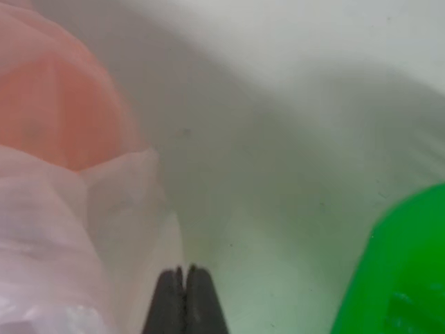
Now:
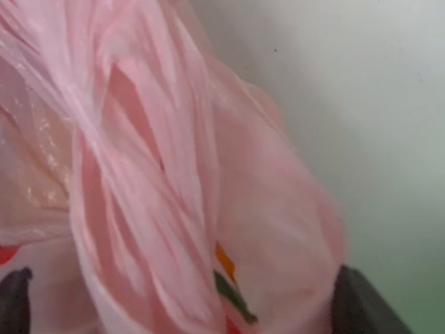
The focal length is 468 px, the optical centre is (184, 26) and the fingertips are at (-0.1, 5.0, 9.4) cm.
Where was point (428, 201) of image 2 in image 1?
[293, 80]
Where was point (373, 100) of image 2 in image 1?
[224, 6]
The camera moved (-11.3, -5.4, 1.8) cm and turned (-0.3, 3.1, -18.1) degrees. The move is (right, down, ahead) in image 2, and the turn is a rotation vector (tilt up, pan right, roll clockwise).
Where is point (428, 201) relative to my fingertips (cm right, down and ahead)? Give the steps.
In image 1: (293, 80)
Lens distortion: small
With the camera's turn undone = (293, 80) rotated by (0.3, -3.1, 18.1) degrees = (246, 104)
Parallax in x = 246 - 428 = -182 px
Pixels from centre = 246 - 184 = 62 px
Depth = (focal length * move right - pixels from centre * move ahead) / parallax = (468 * (-11.3) - 62 * 1.8) / (-182) = (-5288.4 - 111.6) / (-182) = -5400 / (-182) = 29.7 cm
Right of the camera: about 15.5 cm
Down from the camera: about 10.5 cm
Offset = (right, down, depth) - fingertips = (15.5, 10.5, 29.7) - (-0.1, 5.0, 9.4) = (15.6, 5.5, 20.3) cm
Is that point where the fingertips would close? no
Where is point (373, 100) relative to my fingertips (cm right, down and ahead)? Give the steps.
In image 1: (224, 6)
Lens distortion: small
With the camera's turn undone = (224, 6) rotated by (0.3, -3.1, 18.1) degrees = (204, 13)
Parallax in x = 204 - 373 = -169 px
Pixels from centre = 204 - 184 = 20 px
Depth = (focal length * move right - pixels from centre * move ahead) / parallax = (468 * (-11.3) - 20 * 1.8) / (-169) = (-5288.4 - 36) / (-169) = -5324.4 / (-169) = 31.5 cm
Right of the camera: about 12.7 cm
Down from the camera: about 4.7 cm
Offset = (right, down, depth) - fingertips = (12.7, 4.7, 31.5) - (-0.1, 5.0, 9.4) = (12.8, -0.3, 22.1) cm
Is that point where the fingertips would close? no
